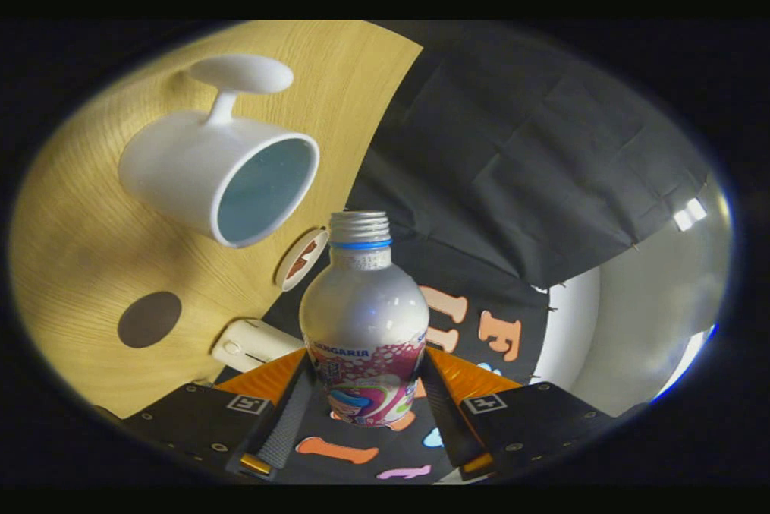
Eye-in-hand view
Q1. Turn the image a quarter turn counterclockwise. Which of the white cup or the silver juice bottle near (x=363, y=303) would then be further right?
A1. The silver juice bottle

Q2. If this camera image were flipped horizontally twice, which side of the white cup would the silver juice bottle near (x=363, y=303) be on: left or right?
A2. Right

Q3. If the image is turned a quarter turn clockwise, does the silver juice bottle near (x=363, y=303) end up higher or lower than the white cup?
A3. Lower

